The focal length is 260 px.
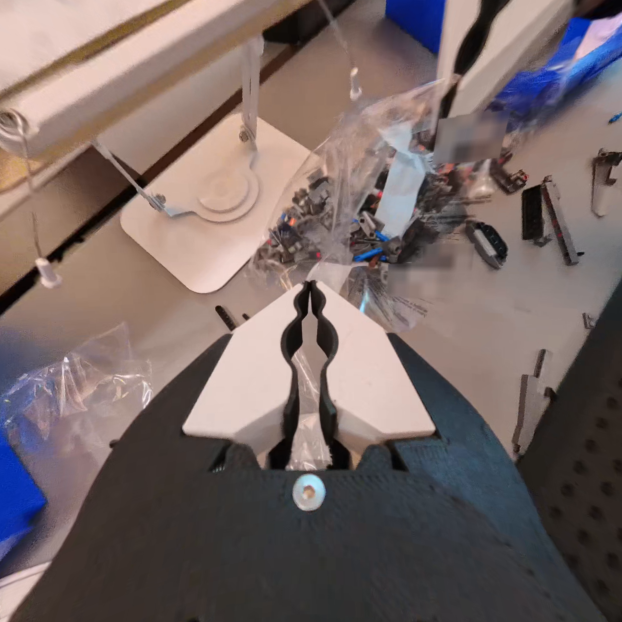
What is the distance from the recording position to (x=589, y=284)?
275 mm

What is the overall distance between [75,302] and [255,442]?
340mm

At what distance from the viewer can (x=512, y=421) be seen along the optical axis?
0.803ft

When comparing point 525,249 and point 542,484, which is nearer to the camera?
point 542,484

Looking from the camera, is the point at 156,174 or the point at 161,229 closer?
the point at 161,229

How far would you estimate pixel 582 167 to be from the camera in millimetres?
313

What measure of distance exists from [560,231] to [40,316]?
1.913ft

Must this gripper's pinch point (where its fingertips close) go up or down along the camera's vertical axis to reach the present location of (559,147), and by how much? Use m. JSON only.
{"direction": "up", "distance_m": 0.186}

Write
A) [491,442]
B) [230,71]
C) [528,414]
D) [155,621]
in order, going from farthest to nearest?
[230,71], [528,414], [491,442], [155,621]

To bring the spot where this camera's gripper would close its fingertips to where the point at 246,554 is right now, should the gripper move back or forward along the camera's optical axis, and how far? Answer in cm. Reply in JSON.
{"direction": "back", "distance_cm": 11.0}

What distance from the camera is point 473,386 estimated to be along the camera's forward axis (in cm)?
25.4

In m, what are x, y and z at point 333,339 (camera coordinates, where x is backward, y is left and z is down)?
(-0.095, -0.008, 0.010)

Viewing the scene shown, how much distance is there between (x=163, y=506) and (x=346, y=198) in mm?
165

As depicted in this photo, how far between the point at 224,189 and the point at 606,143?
47.0 centimetres

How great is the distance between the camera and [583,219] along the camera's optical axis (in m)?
0.295

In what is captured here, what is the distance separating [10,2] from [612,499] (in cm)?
47.6

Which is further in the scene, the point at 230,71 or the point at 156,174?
the point at 230,71

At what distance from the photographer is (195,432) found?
6.3cm

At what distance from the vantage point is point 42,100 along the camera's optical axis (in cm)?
12.7

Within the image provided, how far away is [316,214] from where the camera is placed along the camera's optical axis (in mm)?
182

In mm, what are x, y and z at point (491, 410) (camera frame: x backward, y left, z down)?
(-248, -172, 94)

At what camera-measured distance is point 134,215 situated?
317mm

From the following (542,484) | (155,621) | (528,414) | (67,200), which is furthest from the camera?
(67,200)

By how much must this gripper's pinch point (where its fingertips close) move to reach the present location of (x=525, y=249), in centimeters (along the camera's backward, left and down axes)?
(-13.7, -23.8, -5.2)

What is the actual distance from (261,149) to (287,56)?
17.6 cm

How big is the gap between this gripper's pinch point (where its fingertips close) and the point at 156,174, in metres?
0.316

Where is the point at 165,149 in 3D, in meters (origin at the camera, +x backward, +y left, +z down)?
(-0.347, 0.194, -0.215)
